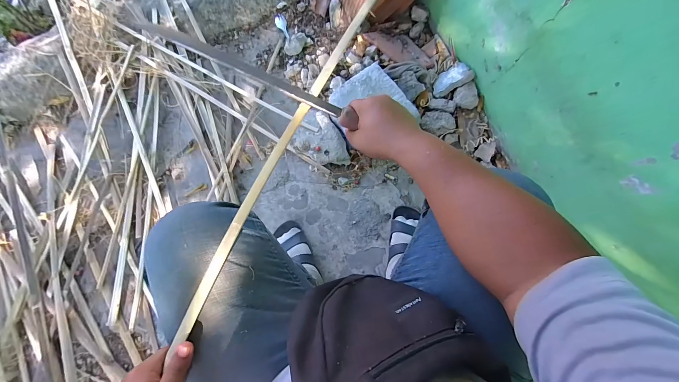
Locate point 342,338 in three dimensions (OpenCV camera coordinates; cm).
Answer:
(0.3, 14.1, 27.3)

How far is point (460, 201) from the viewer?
0.317 m

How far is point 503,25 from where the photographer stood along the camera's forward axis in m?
0.645

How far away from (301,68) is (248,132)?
0.268 meters

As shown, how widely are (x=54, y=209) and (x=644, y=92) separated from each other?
4.486ft

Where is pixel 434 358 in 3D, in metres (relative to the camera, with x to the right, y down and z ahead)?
(0.088, 0.155, 0.264)

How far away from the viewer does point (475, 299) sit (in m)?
0.353

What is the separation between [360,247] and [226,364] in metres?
0.472

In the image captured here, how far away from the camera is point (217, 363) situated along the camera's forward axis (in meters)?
0.361

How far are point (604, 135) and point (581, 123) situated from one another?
4.3 cm

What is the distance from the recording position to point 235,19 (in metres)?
0.954

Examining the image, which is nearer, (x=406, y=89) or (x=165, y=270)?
(x=165, y=270)

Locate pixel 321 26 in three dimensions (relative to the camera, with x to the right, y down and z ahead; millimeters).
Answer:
(-59, -547, 949)

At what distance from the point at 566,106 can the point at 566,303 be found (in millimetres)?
506

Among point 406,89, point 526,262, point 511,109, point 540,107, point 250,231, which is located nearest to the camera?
point 526,262

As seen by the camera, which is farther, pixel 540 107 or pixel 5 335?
pixel 5 335

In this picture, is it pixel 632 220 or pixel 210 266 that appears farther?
pixel 632 220

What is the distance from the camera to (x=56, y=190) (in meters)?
0.842

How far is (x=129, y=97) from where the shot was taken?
0.924 metres

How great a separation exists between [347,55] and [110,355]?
3.455ft

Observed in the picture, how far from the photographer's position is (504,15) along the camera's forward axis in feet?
2.077

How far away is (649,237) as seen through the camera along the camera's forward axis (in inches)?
20.37

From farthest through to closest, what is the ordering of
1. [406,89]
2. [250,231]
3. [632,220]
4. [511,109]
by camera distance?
1. [406,89]
2. [511,109]
3. [632,220]
4. [250,231]
